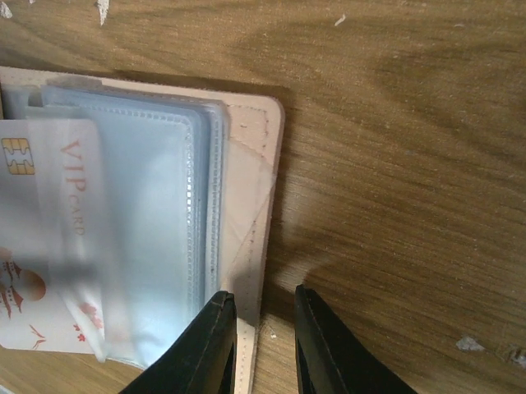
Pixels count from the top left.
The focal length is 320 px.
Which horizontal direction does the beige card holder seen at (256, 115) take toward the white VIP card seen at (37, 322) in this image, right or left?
left
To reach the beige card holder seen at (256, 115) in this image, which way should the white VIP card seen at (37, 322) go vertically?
up
